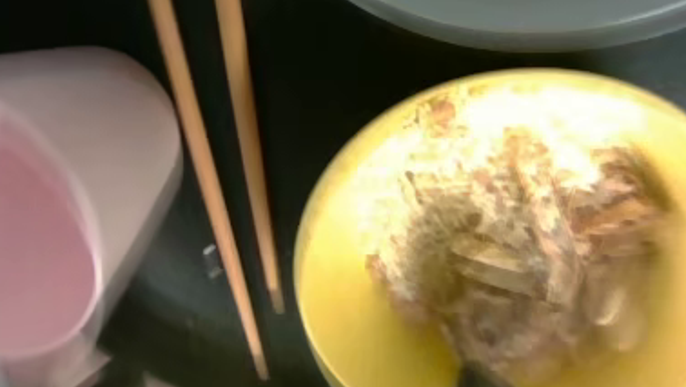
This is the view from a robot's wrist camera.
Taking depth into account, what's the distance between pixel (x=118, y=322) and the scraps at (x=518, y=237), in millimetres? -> 161 millimeters.
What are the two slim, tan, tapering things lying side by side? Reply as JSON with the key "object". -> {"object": "chopsticks"}
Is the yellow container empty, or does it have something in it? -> It has a crumpled, brownish-white mass in it.
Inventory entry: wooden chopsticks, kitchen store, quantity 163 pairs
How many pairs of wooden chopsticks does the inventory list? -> The inventory lists 163 pairs of wooden chopsticks.
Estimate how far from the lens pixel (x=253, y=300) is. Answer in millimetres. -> 233 millimeters.
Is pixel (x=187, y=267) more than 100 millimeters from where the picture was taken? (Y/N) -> Y.
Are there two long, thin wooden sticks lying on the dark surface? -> Yes, there are two.
